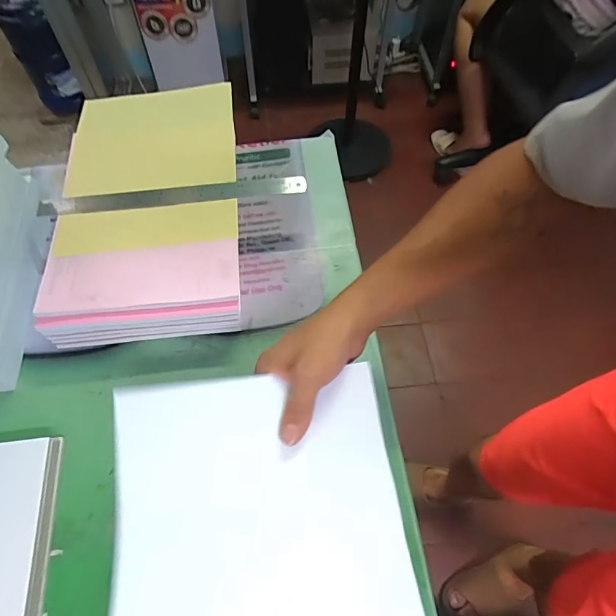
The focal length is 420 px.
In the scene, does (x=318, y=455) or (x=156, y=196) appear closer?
(x=318, y=455)

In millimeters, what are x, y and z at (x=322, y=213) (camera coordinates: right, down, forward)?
(19, -128, 575)

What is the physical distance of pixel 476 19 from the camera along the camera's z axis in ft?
4.08

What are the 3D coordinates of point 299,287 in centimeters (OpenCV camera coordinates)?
(-1.0, -2.4, 51.4)

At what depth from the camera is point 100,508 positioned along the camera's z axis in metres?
0.39

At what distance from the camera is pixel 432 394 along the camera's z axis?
1.21 meters

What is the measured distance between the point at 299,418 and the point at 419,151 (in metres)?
1.54

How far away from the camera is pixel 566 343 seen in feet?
3.97

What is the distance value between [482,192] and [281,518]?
309 millimetres

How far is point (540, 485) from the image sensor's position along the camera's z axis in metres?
0.55

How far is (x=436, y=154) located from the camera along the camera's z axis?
1.59 m

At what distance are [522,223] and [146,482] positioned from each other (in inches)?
14.49

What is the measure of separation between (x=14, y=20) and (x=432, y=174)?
1520mm

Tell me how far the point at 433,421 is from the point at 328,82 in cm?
142.1

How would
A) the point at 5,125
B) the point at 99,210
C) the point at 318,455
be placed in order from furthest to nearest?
1. the point at 5,125
2. the point at 99,210
3. the point at 318,455

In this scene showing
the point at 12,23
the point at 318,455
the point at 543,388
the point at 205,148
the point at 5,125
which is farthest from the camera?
the point at 5,125

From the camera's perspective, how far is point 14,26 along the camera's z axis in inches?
56.28

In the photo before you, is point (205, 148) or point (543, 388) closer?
point (205, 148)

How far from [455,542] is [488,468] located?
1.732 feet

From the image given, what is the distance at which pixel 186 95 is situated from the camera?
1.917ft

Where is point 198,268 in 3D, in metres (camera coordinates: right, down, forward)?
(-0.120, -0.042, 0.454)

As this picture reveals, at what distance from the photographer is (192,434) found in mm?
337

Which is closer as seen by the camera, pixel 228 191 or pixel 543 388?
pixel 228 191
